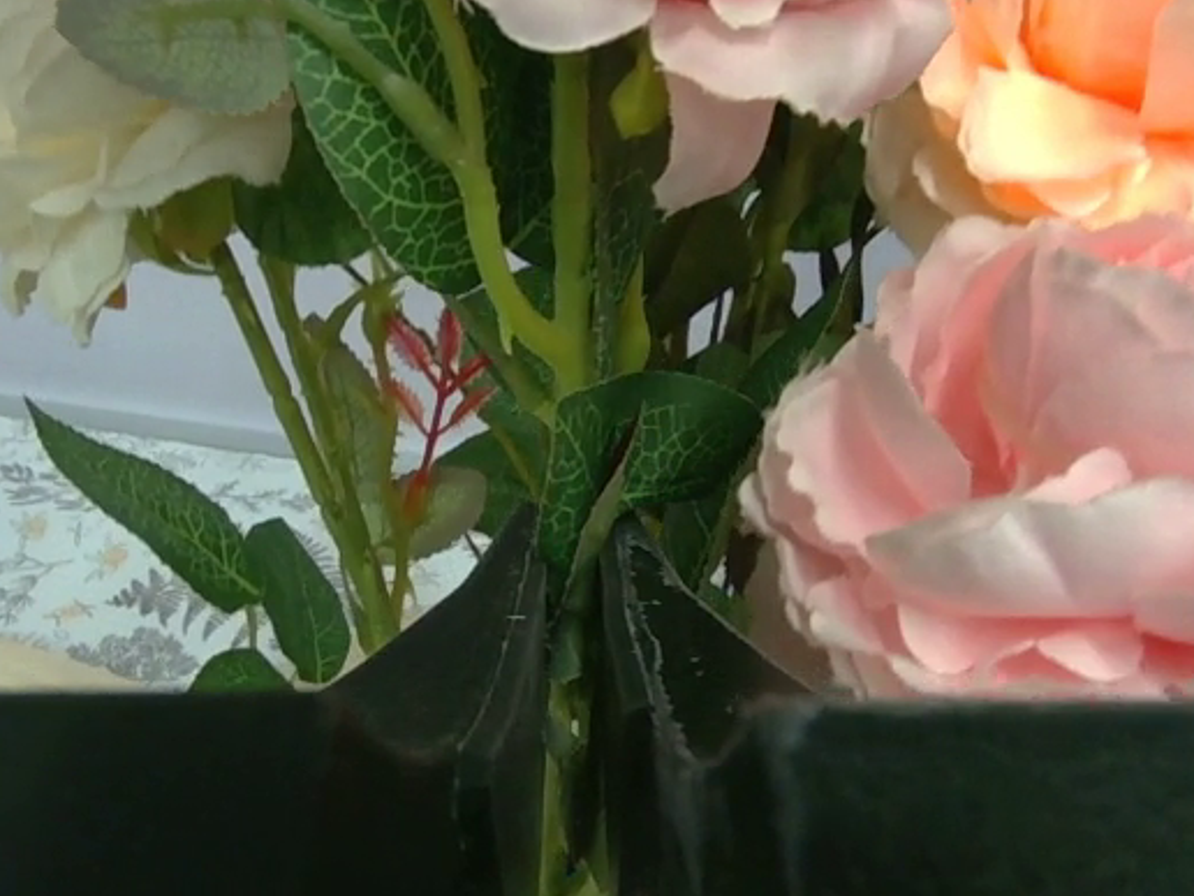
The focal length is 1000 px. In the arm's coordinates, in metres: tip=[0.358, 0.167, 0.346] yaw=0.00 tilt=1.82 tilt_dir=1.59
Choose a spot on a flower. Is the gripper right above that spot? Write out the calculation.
Flower: pixel (1146, 478)
Where the gripper would land: (575, 530)
Offset right in the picture ≈ 0.047 m
Offset up in the picture ≈ -0.042 m, ignoring height (the point only appears above the landing spot because of the viewpoint)
Picture right, in the arm's axes = (cos(yaw), sin(yaw)) = (cos(0.00), sin(0.00)) = (1.000, 0.000)
Picture up, in the arm's axes = (-sin(yaw), cos(yaw)) = (0.000, 1.000)
Move = offset right × picture right + offset up × picture up = 0.047 × (1.000, 0.000) + (-0.042) × (0.000, 1.000) = (0.047, -0.042) m
Target = tip + move = (0.358, 0.167) + (0.047, -0.042) = (0.405, 0.125) m
Distance to move = √(0.047² + (-0.042)²) = 0.063 m
Lined up (within 0.02 m)? 0.063 ≥ 0.02, so no
